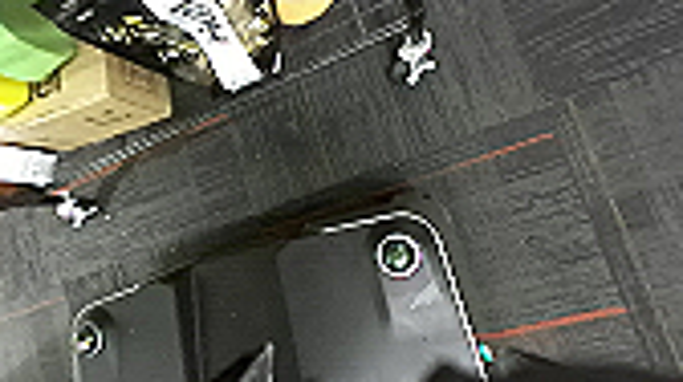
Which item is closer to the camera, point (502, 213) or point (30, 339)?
point (502, 213)

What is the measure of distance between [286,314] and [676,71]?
30.32 inches

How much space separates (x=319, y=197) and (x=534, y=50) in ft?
1.666

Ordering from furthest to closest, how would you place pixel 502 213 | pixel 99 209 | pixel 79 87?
pixel 99 209 → pixel 502 213 → pixel 79 87

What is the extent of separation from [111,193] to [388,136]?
29.04 inches

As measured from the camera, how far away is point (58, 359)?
0.968 metres

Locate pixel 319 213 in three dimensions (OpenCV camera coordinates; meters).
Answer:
(-0.028, 0.042, 0.777)

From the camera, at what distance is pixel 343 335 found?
18.52 inches

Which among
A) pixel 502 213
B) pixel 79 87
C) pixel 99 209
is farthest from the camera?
pixel 99 209

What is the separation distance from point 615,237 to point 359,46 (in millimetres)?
557

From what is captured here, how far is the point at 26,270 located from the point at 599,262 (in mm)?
1415

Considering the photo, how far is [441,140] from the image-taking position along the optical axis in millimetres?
710

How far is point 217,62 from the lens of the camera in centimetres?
52.6

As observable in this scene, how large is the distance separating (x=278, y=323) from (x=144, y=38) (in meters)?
0.433

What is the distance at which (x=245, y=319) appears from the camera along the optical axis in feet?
1.822

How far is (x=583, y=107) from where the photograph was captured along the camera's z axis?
64.1 cm

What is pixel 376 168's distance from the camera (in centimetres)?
74.6

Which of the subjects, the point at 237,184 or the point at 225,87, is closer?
the point at 225,87

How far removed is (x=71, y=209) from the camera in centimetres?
86.8

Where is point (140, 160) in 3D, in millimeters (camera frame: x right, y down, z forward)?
(-495, -88, 915)

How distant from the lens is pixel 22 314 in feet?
3.325

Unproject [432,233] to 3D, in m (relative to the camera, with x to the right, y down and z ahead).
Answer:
(0.129, 0.050, 0.451)

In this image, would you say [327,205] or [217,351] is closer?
[217,351]
